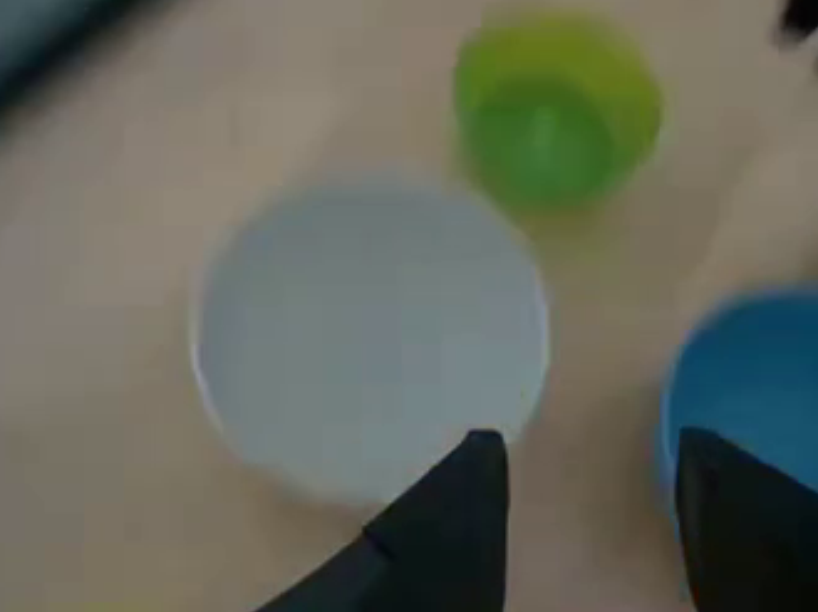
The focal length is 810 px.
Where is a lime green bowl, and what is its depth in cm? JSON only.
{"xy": [556, 87], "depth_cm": 49.4}
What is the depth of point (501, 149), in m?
0.467
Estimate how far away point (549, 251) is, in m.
0.450
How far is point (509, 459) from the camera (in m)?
0.400
